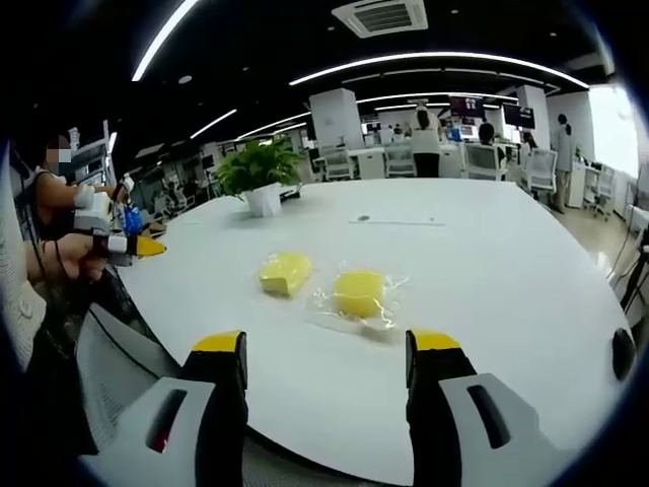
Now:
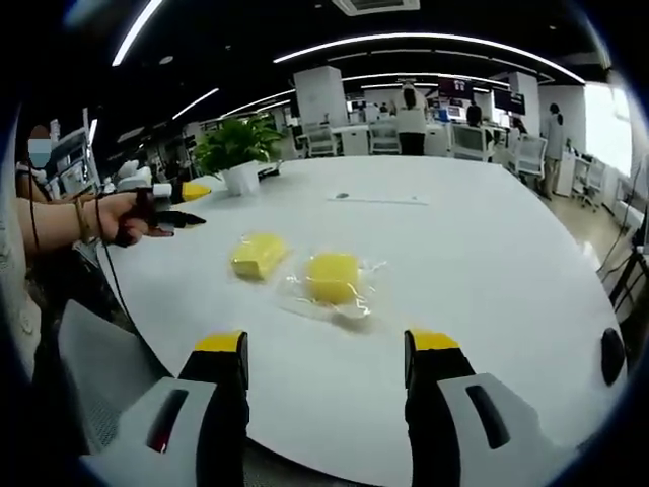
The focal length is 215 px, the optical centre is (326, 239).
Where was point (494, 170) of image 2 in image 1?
[507, 188]
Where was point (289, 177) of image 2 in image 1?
[310, 199]
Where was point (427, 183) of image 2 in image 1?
[443, 204]
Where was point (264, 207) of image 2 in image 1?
[287, 228]
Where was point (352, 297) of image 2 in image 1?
[377, 311]
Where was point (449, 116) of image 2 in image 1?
[462, 135]
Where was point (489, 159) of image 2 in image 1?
[502, 177]
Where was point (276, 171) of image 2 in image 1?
[297, 194]
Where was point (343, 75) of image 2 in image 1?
[357, 97]
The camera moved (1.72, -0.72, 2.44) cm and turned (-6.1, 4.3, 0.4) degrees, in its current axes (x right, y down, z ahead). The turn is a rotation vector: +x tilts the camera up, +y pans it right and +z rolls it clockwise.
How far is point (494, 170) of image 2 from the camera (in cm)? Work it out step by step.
Same point in image 1: (507, 188)
Lens distortion: too large to triangulate
Depth by eye: about 70.3 cm
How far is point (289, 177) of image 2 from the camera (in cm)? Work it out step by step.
Same point in image 1: (310, 199)
Lens distortion: small
With the camera's turn undone = (310, 199) rotated by (6.1, -4.3, -0.4) degrees = (293, 174)
Disparity in x = 293 - 289 = 4 px, too small to triangulate
Depth by eye: about 94.1 cm
